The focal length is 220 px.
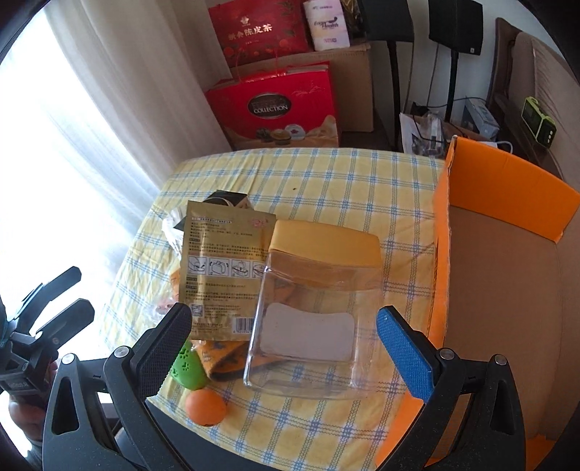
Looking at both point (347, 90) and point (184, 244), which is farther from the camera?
point (347, 90)

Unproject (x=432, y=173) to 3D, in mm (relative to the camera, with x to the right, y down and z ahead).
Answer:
(200, -92, 244)

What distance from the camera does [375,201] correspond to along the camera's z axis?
24.5 centimetres

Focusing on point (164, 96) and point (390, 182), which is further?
point (164, 96)

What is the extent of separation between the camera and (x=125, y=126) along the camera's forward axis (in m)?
0.277

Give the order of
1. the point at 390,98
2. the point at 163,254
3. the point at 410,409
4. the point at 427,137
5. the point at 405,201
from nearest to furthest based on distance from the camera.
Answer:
the point at 410,409 < the point at 405,201 < the point at 163,254 < the point at 427,137 < the point at 390,98

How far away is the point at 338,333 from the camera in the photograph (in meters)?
0.183

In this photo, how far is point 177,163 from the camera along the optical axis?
1.385ft

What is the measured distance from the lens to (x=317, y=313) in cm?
19.5

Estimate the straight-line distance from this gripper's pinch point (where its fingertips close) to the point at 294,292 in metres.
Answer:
0.077

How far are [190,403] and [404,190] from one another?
326mm

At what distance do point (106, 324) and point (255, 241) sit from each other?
0.302 meters

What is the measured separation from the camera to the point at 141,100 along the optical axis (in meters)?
0.293

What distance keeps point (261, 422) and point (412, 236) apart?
0.787 ft

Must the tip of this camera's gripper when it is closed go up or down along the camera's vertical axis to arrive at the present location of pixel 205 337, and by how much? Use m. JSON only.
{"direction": "down", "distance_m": 0.046}

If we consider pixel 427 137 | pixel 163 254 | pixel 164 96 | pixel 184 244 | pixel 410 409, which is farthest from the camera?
pixel 427 137

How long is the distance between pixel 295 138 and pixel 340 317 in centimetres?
51.0

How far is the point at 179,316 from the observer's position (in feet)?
0.301

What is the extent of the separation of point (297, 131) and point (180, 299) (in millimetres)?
517

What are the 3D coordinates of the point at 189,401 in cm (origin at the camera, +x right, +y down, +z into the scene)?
(-8.5, 14.5, 14.9)

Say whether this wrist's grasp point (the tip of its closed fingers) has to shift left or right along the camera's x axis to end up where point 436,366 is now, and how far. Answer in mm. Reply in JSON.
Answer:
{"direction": "right", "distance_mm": 52}

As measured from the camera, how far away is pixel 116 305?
0.272m

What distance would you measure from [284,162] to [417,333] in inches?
11.44

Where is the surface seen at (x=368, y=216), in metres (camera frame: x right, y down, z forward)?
(0.094, -0.027, 0.238)

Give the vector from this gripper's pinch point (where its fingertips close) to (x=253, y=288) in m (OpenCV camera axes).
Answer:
(-0.028, 0.006, 0.064)

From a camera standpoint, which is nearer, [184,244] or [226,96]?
[184,244]

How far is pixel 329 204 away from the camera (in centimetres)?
26.0
